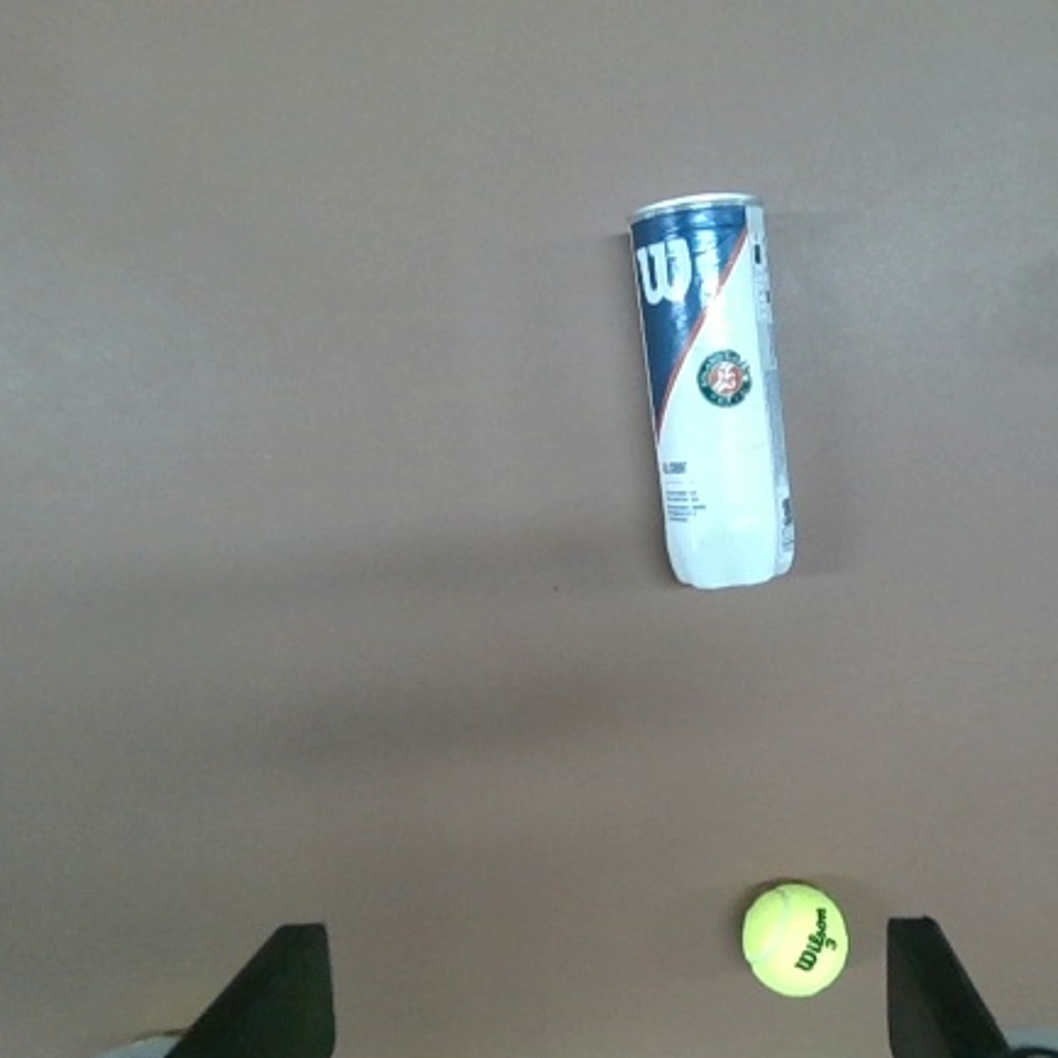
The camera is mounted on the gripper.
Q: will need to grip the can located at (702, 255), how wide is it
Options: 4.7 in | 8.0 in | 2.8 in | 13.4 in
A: 2.8 in
